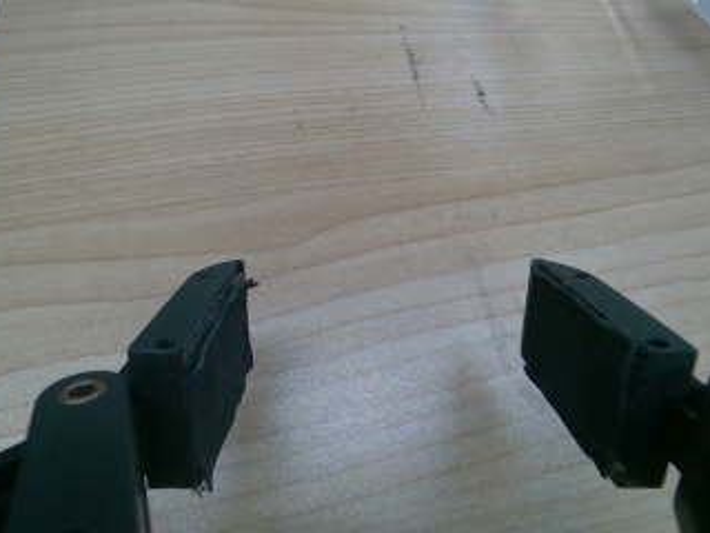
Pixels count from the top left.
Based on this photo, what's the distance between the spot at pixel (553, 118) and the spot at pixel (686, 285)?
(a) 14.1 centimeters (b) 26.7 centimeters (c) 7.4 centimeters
(c)
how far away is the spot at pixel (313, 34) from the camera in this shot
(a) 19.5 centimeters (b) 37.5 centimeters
(a)
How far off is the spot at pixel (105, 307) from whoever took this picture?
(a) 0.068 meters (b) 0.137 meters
(b)
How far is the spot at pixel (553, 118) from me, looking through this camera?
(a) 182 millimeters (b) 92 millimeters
(a)
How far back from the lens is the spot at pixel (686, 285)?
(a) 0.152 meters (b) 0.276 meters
(a)
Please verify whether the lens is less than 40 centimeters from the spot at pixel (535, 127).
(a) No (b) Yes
(b)
